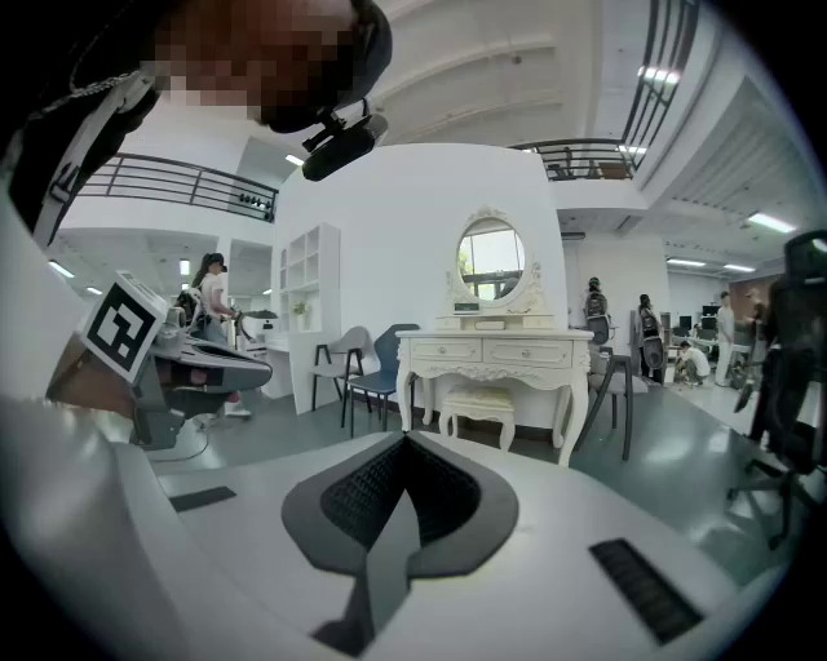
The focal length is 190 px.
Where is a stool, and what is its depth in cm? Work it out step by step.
Position in the image: (480, 407)
Opposite edges: (442, 402), (515, 423)
Apparent size = √((515 − 442)² + (423 − 402)²) = 76 px
Physical size ≈ 35.1 cm
Depth = focal length × physical size ÷ apparent size = 190 × 35.1 ÷ 76 = 87.8 cm
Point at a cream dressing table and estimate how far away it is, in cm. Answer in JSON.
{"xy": [498, 351], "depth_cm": 80.1}
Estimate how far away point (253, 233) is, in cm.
250.6
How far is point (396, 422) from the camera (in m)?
1.40
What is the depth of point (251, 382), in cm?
15.7
